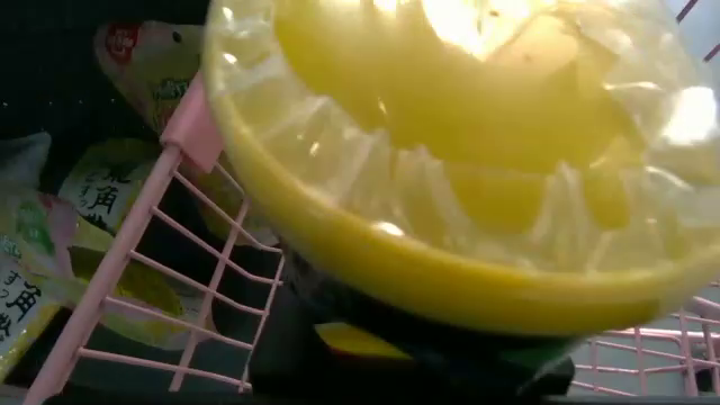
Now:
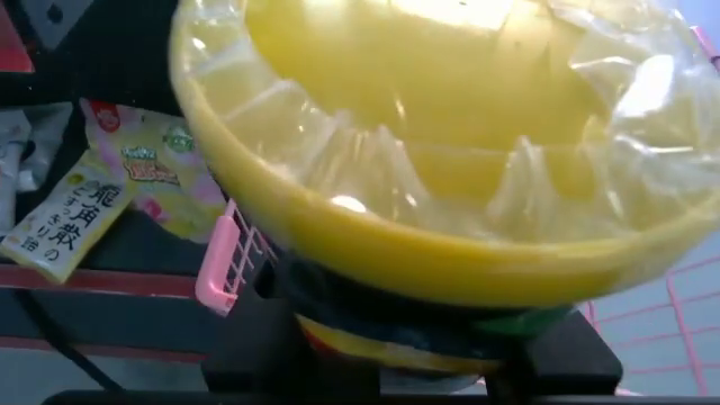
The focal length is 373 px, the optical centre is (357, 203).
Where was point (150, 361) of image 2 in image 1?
out of view
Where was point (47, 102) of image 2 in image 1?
[18, 137]
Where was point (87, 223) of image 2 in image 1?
[21, 314]
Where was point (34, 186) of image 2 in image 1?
out of view
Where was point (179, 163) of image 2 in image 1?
[49, 268]
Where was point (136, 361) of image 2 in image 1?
out of view
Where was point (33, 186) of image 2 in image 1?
out of view
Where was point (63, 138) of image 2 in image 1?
[37, 181]
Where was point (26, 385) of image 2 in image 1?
out of view
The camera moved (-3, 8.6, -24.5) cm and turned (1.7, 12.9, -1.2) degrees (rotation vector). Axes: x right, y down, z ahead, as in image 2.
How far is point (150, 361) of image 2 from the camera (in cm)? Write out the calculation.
Match in image 1: out of view, so can't triangulate
Depth ~ 91.4 cm
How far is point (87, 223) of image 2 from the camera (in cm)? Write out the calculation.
Match in image 1: (21, 314)
Lens distortion: small
Without the rotation = (21, 314) rotated by (-1.7, -12.9, 1.2) degrees = (-183, 351)
Parallax in x = -183 - 87 = -270 px
Pixels from centre = -183 - 357 = -540 px
Depth = (focal length * move right - pixels from centre * move ahead) / parallax = (373 * (-3) - (-540) * (-24.5)) / (-270) = (-1119 - 13230) / (-270) = -14349 / (-270) = 53.1 cm
